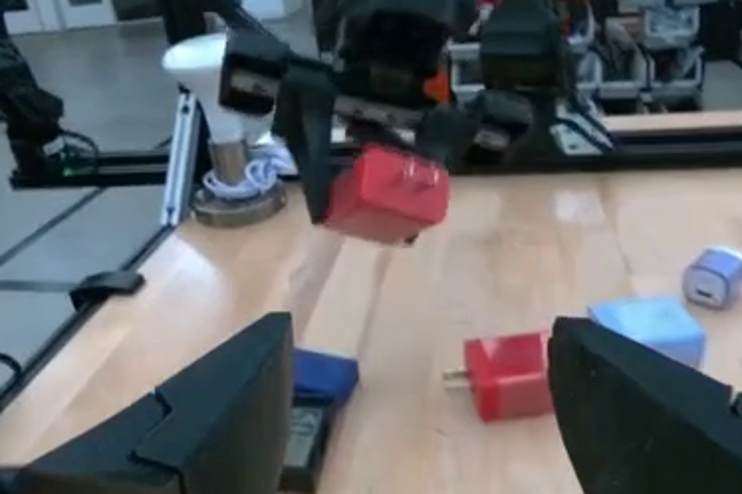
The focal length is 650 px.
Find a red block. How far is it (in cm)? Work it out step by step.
Position in the image: (389, 193)
Edge pixels: (333, 183), (444, 211)
Size in the image = √((444 - 333)² + (211 - 183)²) = 114 px
Physical size ≈ 5.7 cm
Depth = focal length · physical size / size in the image = 650 · 5.7 / 114 = 32.5 cm
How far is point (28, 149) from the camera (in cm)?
79.3
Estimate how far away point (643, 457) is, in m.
0.076
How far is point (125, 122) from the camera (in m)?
3.495
